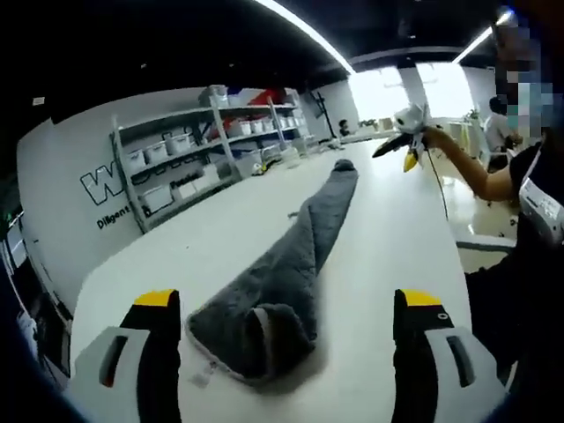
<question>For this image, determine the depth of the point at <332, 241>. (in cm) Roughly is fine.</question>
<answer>31</answer>
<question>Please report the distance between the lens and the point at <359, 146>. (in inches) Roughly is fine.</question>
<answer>58</answer>
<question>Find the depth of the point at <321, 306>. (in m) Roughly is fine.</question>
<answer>0.19</answer>
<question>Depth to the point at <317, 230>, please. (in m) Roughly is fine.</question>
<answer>0.33</answer>
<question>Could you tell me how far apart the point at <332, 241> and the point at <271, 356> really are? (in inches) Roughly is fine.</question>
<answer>8</answer>
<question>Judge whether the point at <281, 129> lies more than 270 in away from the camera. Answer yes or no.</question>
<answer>No.</answer>
